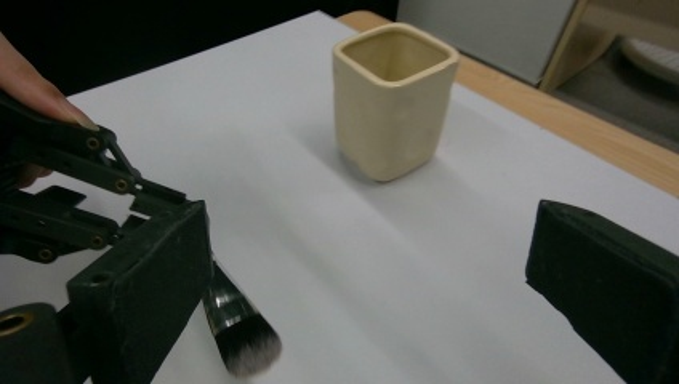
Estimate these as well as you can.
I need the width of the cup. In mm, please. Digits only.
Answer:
96
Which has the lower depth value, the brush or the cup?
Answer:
brush
